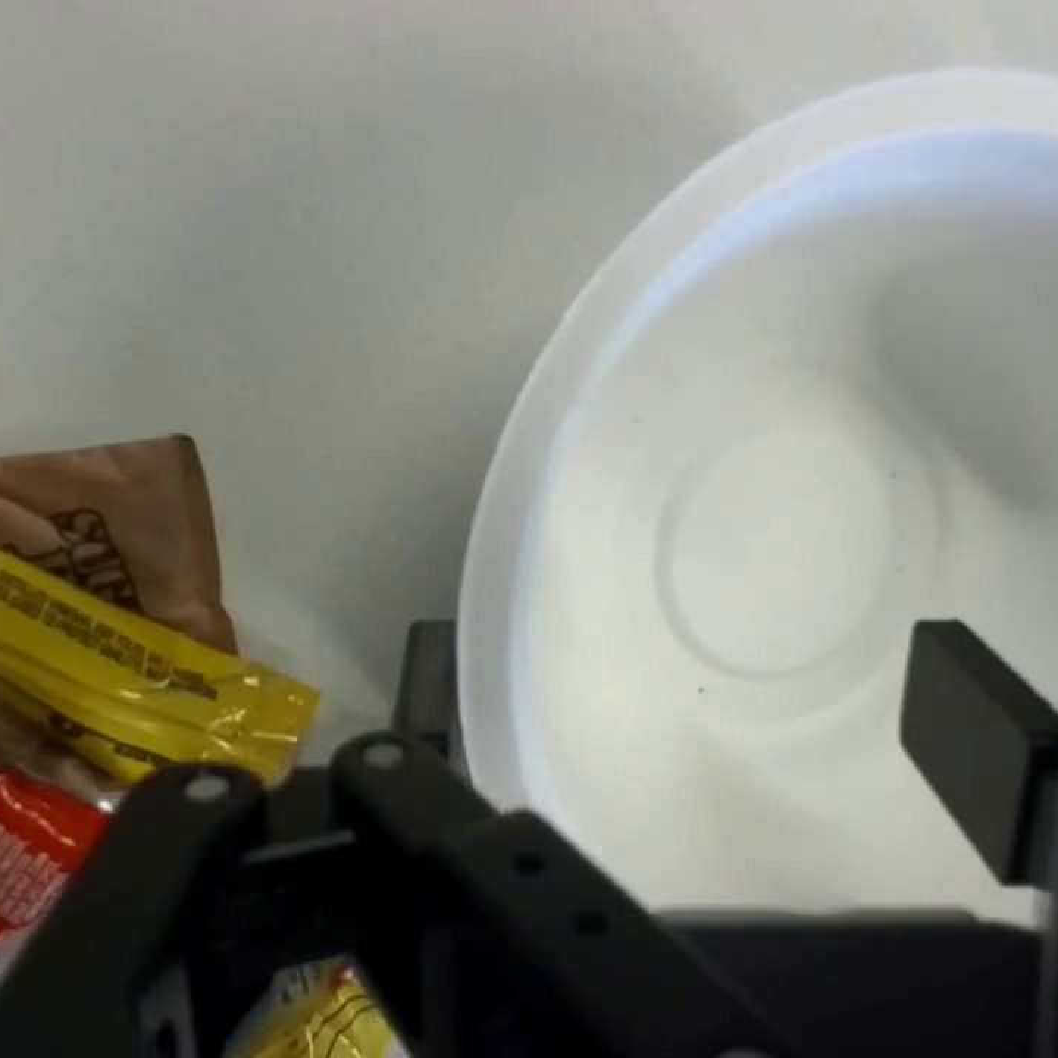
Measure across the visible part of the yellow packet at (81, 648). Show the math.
Real size ≈ 2.0 cm
Edge pixels: (48, 724), (102, 603)
Size in pixels = √((102 − 48)² + (724 − 603)²) = 133 px
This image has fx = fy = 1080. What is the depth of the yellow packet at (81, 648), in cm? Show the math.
Depth = focal length × real size / size in pixels = 1080 × 2.0 / 133 = 16.2 cm
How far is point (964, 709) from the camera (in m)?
0.145
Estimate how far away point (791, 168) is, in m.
0.141
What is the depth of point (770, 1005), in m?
0.084
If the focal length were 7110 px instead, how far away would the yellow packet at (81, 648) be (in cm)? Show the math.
Depth = focal length × real size / size in pixels = 7110 × 2.0 / 133 = 106.9 cm
